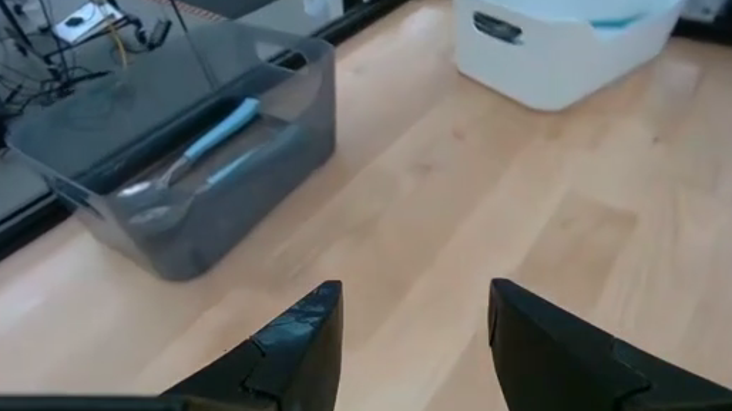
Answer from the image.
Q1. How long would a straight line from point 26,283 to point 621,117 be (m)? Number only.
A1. 0.471

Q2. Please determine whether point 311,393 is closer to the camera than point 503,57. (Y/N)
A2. Y

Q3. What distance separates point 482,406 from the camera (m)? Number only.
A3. 0.224

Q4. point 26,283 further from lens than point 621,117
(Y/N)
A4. N

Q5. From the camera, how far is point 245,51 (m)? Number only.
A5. 0.394

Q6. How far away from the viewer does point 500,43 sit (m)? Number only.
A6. 0.394

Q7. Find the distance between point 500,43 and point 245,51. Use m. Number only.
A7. 0.215

